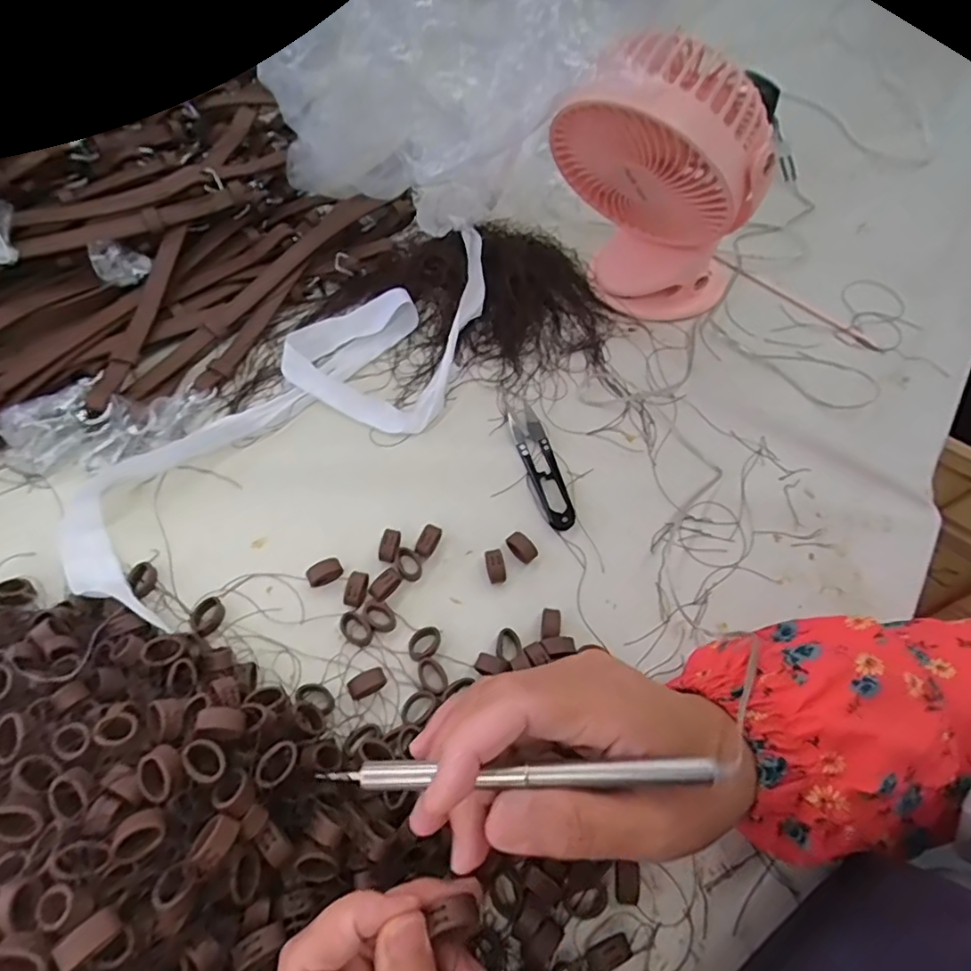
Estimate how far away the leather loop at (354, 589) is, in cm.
35.3
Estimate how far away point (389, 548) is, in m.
0.364
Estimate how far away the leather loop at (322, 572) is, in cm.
35.9
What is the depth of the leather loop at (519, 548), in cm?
37.2
